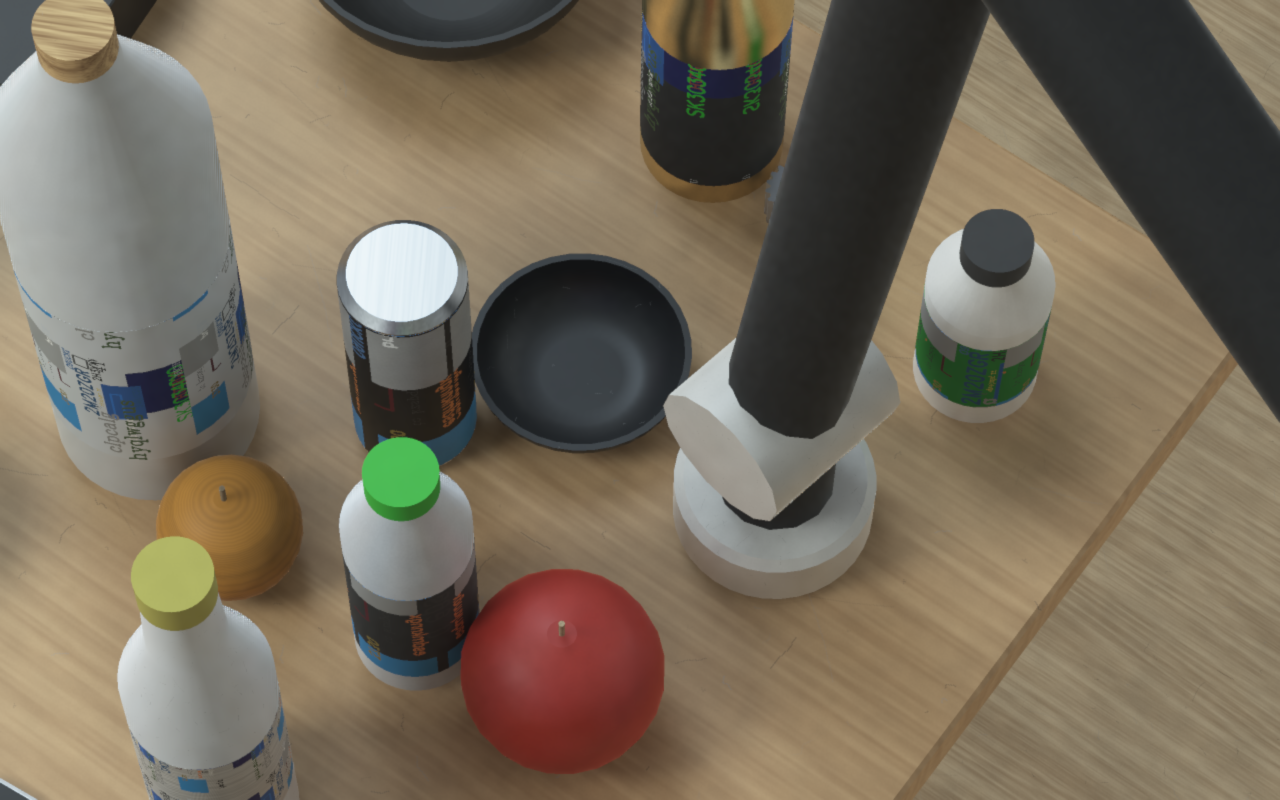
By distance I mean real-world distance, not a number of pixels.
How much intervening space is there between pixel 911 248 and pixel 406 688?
30.4 centimetres

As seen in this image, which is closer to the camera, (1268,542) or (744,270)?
(744,270)

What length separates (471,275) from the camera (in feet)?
5.742

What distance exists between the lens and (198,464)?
1655 millimetres

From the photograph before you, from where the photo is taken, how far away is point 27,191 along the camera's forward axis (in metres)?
1.489

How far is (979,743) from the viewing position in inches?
97.38

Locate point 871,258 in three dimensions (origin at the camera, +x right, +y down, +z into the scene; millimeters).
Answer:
(83, -50, 1416)

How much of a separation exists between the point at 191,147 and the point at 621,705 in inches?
11.30

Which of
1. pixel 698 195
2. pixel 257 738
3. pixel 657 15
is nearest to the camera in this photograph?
pixel 257 738

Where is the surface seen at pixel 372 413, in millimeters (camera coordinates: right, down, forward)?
(-112, 6, 1664)

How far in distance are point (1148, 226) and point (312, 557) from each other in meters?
0.587

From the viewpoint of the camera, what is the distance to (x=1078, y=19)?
3.830ft

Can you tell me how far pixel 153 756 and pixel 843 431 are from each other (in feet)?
0.993

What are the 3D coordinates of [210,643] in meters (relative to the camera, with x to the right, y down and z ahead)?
(-0.158, 0.090, 1.461)

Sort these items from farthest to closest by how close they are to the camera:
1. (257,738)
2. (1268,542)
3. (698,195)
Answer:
(1268,542) → (698,195) → (257,738)

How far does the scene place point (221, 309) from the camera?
1.596 metres

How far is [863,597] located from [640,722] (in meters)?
0.131

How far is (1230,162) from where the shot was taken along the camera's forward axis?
3.849 feet

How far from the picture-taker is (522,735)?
5.227 feet

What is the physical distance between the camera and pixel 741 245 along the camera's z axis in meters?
1.758

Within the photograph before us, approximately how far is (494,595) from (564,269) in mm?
176

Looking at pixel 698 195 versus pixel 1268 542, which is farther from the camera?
pixel 1268 542
